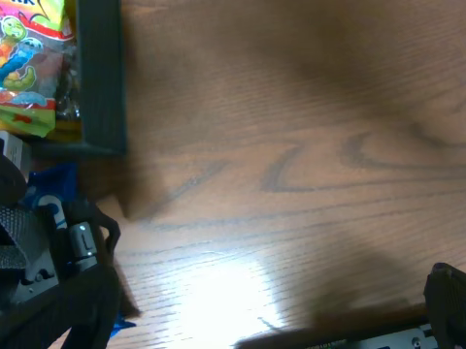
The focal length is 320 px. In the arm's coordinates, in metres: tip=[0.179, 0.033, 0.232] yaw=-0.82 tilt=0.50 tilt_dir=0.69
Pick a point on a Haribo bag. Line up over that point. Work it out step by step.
Haribo bag: at (17, 35)
Spot straight below the gripper: (265, 221)
Offset right in the picture ≈ -0.202 m
Offset up in the picture ≈ 0.157 m
Picture right, in the arm's axes = (cos(yaw), sin(yaw)) = (cos(-0.82), sin(-0.82)) = (0.682, -0.731)
Picture up, in the arm's axes = (-sin(yaw), cos(yaw)) = (0.731, 0.682)
Move = offset right × picture right + offset up × picture up = -0.202 × (0.682, -0.731) + 0.157 × (0.731, 0.682) = (-0.023, 0.255) m
Goal = tip + move = (0.179, 0.033) + (-0.023, 0.255) = (0.156, 0.288) m
Distance to move = √((-0.023)² + 0.255²) = 0.256 m
Lined up to begin with (within 0.02 m)? 0.256 ≥ 0.02, so no
